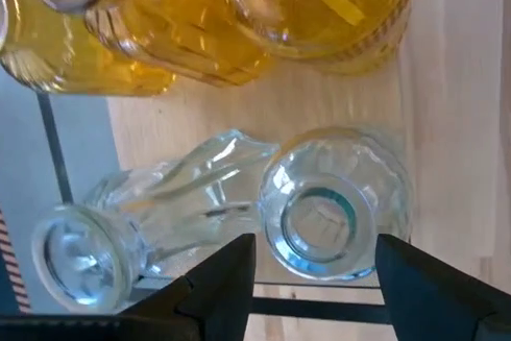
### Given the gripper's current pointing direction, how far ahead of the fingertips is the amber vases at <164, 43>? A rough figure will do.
Around 5 cm

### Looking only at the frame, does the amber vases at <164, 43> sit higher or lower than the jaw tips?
Higher

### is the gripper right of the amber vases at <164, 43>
Yep

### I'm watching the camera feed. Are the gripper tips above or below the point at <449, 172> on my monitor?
Below

